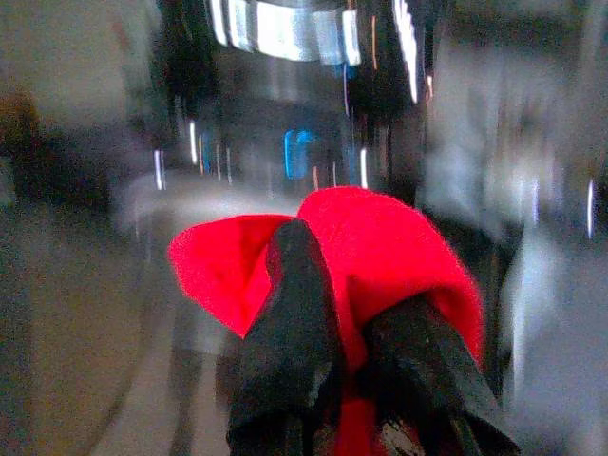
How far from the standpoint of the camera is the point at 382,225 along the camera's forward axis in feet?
0.245

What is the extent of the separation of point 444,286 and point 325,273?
0.067 feet

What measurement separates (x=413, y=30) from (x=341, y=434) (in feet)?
2.130

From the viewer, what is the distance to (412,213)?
0.262 feet

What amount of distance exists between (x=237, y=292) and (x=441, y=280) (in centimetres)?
5.6

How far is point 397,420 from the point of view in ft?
0.201

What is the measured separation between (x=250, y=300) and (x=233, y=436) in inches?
1.76

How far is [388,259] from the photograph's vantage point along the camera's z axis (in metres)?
0.068

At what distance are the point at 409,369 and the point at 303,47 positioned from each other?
62.8 centimetres

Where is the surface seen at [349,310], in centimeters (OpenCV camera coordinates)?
(0.8, 1.6, 6.9)

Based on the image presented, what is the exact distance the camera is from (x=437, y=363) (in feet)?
0.190

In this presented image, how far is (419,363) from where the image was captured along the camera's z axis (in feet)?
0.190

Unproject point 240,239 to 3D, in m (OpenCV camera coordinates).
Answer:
(-0.019, 0.005, 0.112)

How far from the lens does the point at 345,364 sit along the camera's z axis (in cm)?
6.2

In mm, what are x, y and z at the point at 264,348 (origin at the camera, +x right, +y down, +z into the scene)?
(-6, 19, 59)

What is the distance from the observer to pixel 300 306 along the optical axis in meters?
0.061

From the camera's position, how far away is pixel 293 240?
74mm
